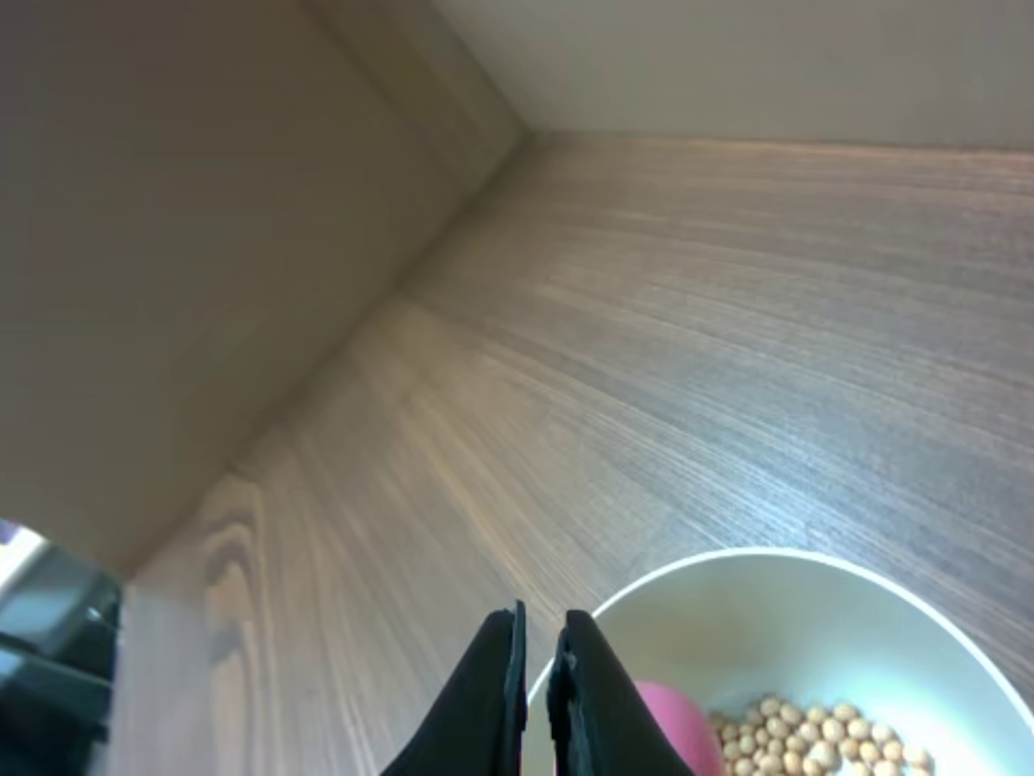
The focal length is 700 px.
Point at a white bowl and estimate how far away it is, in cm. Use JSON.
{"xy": [752, 621], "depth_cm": 24.3}
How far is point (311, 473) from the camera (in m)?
0.727
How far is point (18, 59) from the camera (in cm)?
69.3
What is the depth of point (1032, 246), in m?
0.347
